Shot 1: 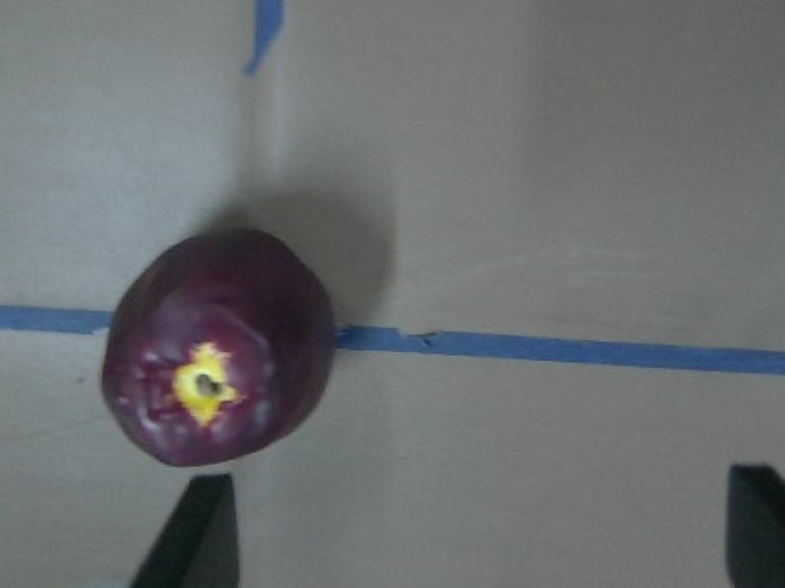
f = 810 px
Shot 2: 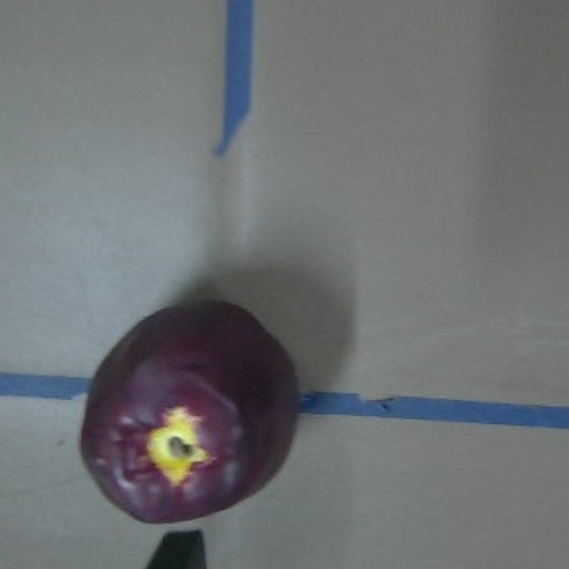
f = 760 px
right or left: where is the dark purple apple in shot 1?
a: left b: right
a
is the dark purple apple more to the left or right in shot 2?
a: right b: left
b
